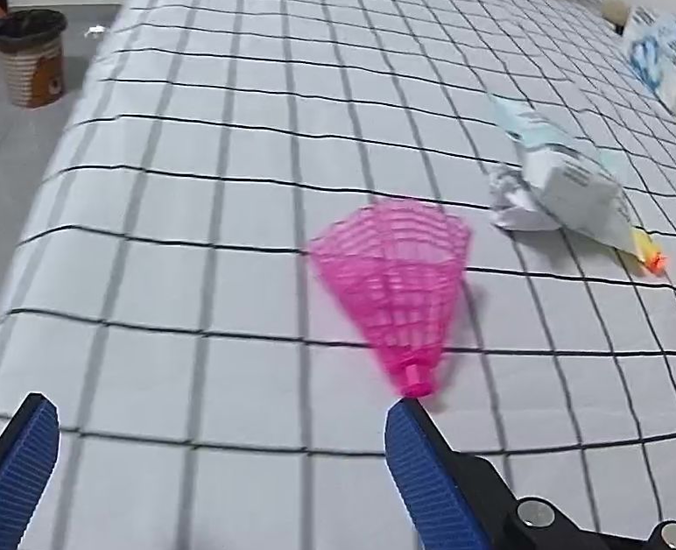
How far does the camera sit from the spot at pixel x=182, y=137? 27.7 cm.
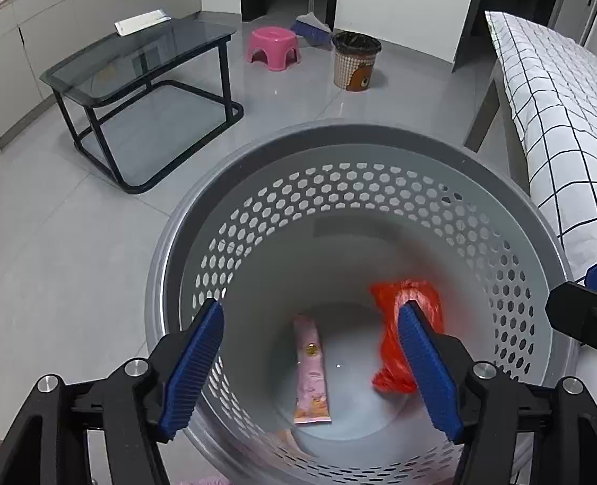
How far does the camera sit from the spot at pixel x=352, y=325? 37.5 cm.
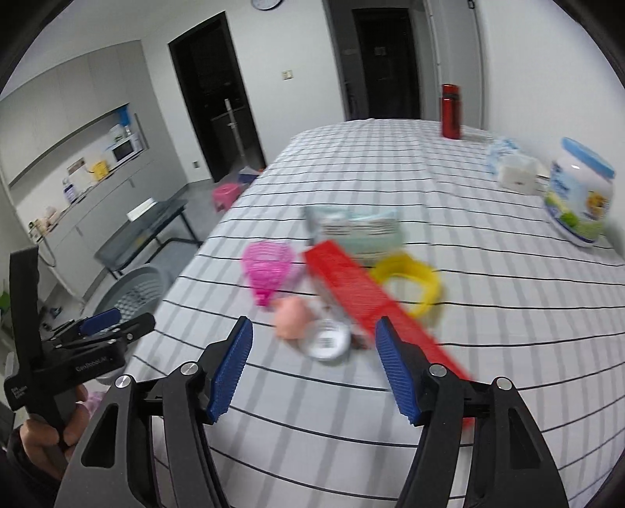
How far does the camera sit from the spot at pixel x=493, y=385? 6.1 cm.
